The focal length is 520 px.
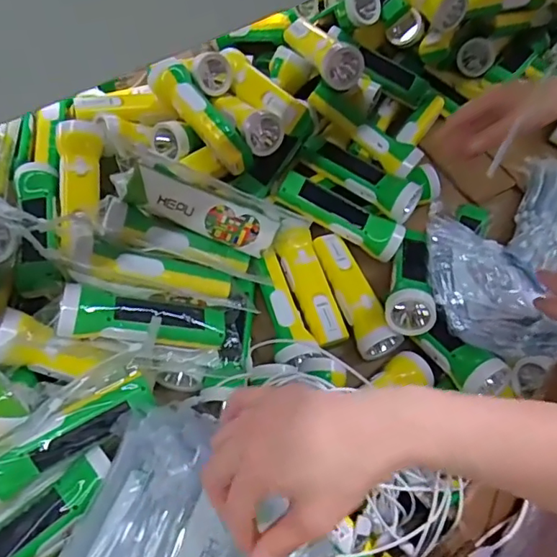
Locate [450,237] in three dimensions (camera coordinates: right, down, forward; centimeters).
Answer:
(20.8, -4.9, 62.5)

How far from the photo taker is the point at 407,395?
288mm

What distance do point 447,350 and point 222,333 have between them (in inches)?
9.48

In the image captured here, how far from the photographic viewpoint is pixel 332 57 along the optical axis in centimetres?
62.5

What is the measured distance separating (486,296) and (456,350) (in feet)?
0.267

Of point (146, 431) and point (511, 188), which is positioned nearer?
point (146, 431)

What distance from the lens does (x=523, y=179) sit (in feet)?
2.410

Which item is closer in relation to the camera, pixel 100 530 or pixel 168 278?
pixel 100 530

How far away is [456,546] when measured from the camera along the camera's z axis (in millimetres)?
410

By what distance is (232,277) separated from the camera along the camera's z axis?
0.586 meters

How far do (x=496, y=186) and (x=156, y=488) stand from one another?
1.957 feet

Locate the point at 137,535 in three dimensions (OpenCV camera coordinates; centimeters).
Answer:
(-11.4, 20.7, 41.7)

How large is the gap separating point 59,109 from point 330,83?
1.134 ft

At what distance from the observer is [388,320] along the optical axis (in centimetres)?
56.3

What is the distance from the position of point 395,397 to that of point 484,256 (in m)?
0.393

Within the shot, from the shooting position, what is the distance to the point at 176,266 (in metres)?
0.553

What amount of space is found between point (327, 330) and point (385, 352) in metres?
0.072

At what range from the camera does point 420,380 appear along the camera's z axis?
1.813ft

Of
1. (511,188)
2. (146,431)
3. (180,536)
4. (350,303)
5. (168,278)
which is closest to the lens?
(180,536)

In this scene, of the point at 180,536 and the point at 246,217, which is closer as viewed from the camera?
the point at 180,536

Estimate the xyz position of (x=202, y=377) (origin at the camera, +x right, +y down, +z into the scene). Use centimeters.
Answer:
(-8.2, 10.7, 55.8)

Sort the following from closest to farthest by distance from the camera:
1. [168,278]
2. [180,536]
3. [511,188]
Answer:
[180,536] < [168,278] < [511,188]

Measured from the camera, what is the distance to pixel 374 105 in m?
0.747
